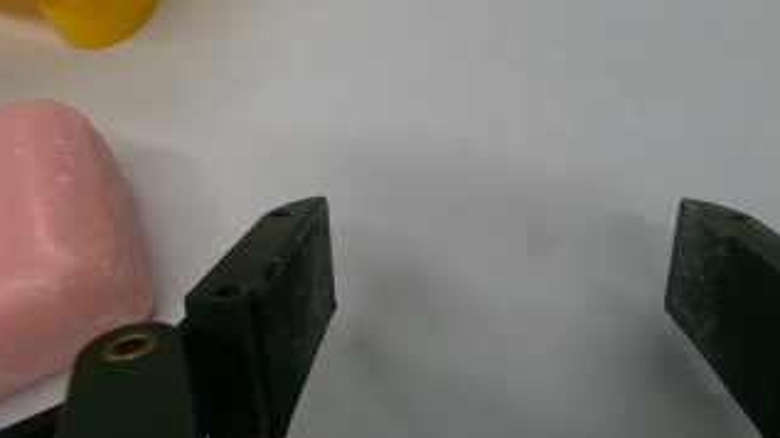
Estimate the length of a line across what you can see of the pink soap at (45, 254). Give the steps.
Physical size ≈ 5.5 cm
Endpoints: (45, 102), (45, 375)
Size in the image = 375 − 102 = 273 px
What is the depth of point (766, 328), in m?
0.074
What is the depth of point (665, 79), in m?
0.146
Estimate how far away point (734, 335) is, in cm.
8.0
